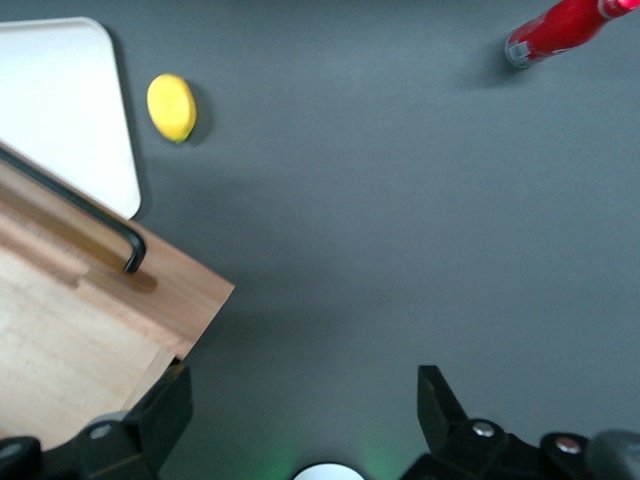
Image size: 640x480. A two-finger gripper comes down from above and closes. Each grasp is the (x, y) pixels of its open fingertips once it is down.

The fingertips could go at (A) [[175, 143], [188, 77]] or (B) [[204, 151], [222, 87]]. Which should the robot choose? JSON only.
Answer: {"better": "A", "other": "misses"}

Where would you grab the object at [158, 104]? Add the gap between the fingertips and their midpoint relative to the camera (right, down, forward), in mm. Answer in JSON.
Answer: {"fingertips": [[147, 113], [207, 105]], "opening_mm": 84, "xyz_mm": [-201, -178, 522]}

